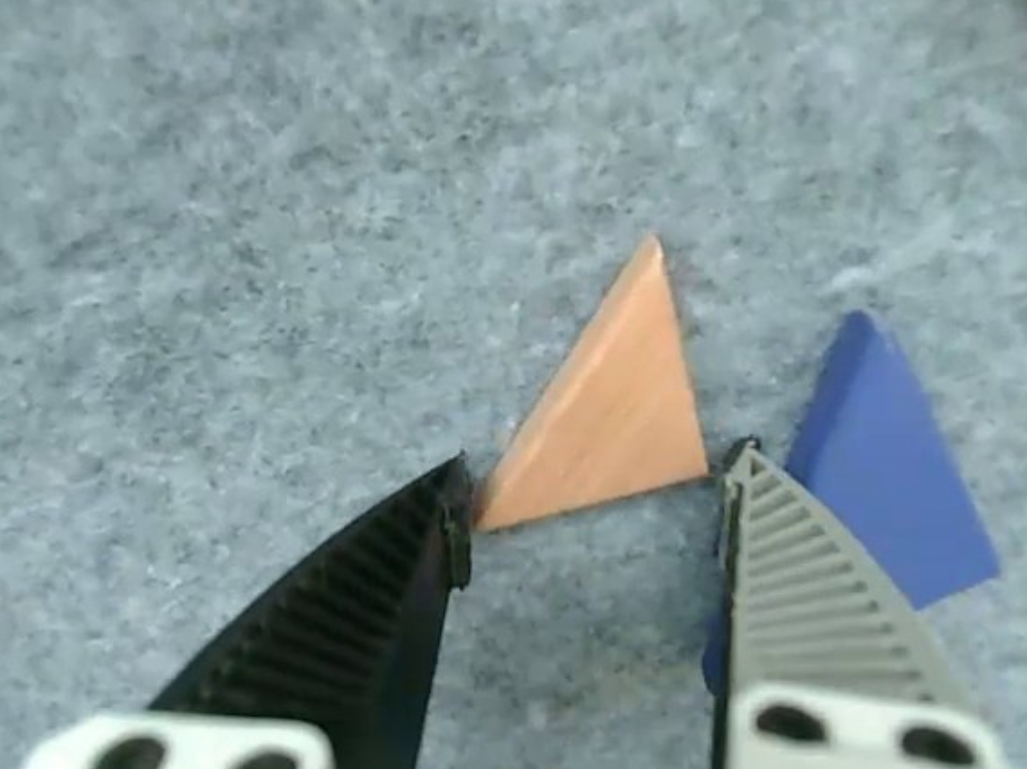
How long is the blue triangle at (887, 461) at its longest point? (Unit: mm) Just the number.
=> 35
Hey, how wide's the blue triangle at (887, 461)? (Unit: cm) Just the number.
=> 1.7
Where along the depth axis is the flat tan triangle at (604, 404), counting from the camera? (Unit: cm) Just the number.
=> 10.6
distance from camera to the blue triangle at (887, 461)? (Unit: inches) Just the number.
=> 4.0
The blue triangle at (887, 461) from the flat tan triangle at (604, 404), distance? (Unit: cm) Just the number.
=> 3.6
